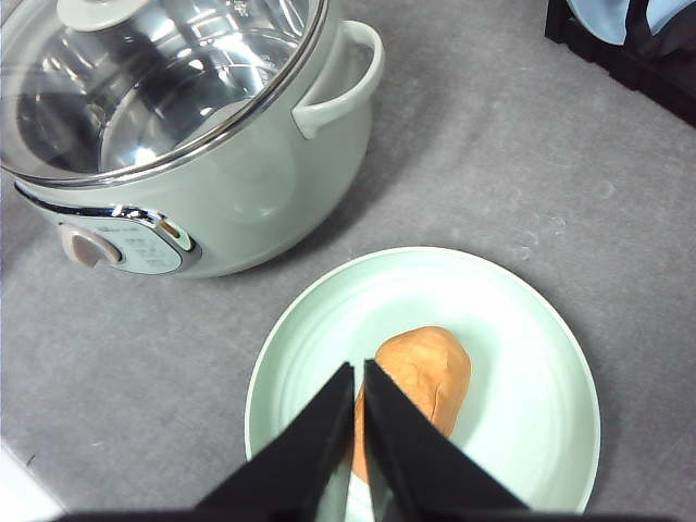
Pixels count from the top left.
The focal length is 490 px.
How far apart are the spot at pixel (158, 307) and the spot at pixel (386, 321) in real space, point to point?
A) 16.4 inches
B) 10.8 inches
C) 7.1 inches
Answer: C
The spot at pixel (358, 394) from the spot at pixel (394, 61), distance?
A) 12.3 inches
B) 6.5 inches
C) 1.8 inches
D) 3.4 inches
Answer: A
Using depth, how far is the spot at pixel (268, 57) from the spot at pixel (392, 136)?
A) 9.5 inches
B) 6.7 inches
C) 3.3 inches
D) 4.7 inches
Answer: D
What's the range from the camera to the spot at pixel (158, 307)?
A) 10.1 inches
B) 22.2 inches
C) 15.0 inches
D) 32.9 inches
Answer: C
